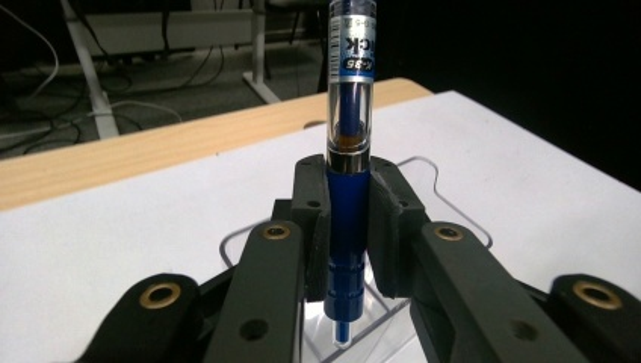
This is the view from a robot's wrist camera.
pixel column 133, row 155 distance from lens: 0.341 meters
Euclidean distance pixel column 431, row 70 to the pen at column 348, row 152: 0.998 meters
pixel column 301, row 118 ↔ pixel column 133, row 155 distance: 0.202 meters
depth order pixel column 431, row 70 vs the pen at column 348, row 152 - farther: pixel column 431, row 70
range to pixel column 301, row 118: 0.435 meters
